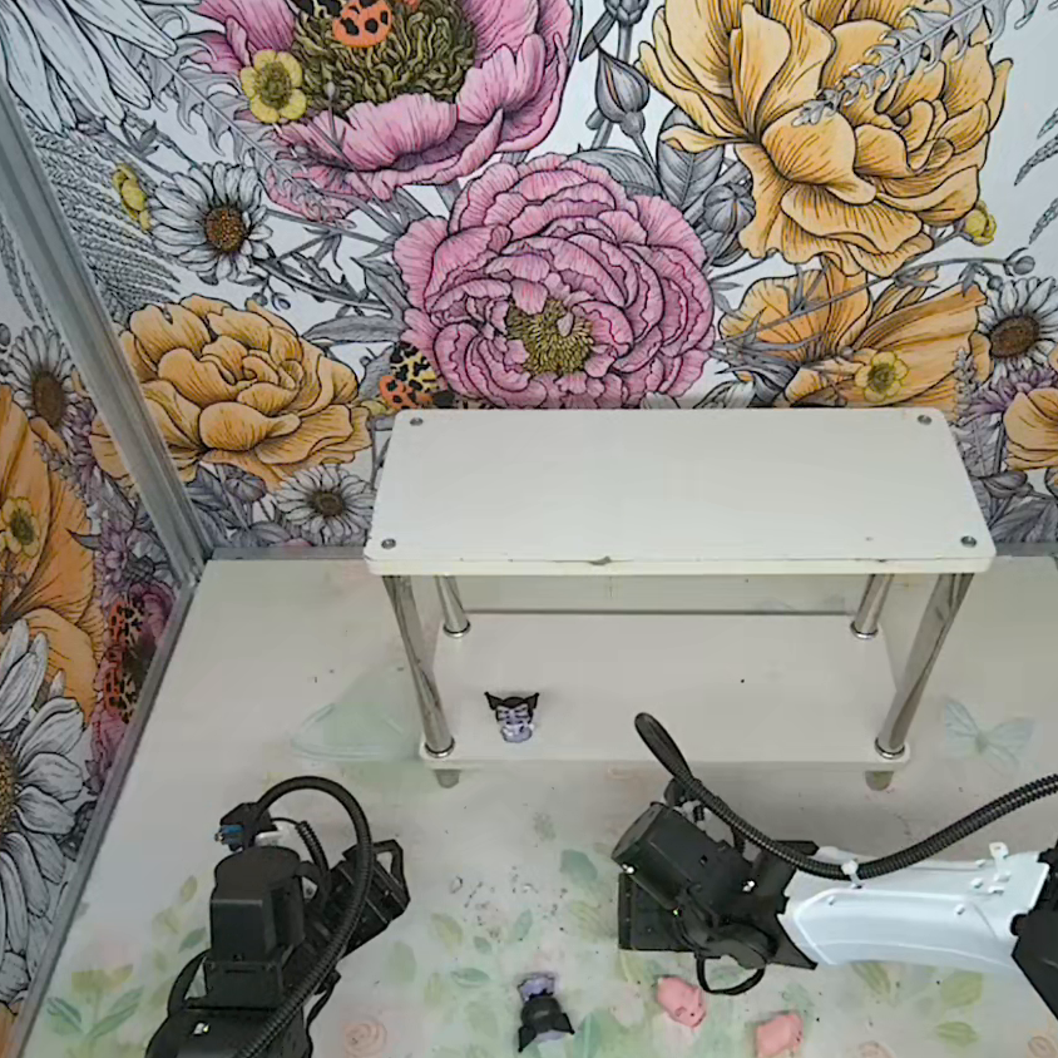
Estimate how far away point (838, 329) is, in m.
1.035
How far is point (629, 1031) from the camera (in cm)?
85.2
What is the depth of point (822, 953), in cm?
62.9
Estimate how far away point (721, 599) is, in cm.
118.1
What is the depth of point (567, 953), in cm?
89.7
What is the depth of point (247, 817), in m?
0.736
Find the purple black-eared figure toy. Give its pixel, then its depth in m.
(515, 716), 0.927 m
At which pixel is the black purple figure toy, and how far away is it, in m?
(540, 1014), 0.838 m
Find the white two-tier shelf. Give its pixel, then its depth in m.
(578, 589), 1.177 m
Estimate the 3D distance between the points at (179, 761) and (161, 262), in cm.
51.5
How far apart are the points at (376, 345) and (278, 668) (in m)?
0.384
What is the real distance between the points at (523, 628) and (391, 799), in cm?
23.3
